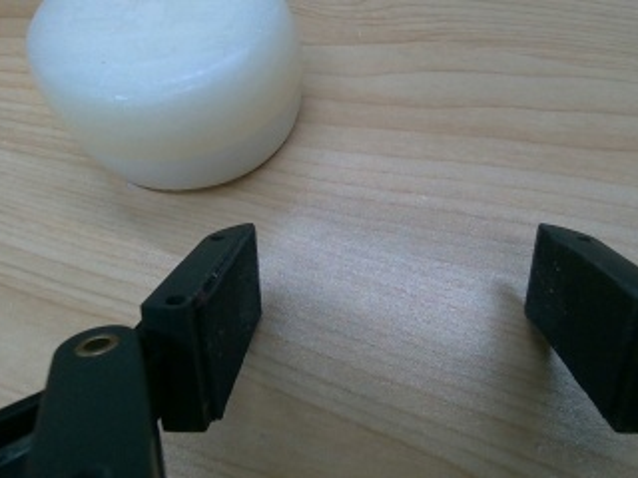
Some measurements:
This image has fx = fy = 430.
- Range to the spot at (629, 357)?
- 6.1 cm
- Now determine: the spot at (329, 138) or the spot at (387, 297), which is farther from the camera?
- the spot at (329, 138)
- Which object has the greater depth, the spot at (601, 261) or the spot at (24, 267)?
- the spot at (24, 267)
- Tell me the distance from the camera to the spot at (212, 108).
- 10.1 cm
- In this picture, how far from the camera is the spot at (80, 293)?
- 11.4 cm
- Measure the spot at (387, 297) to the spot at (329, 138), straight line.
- 5.4 cm
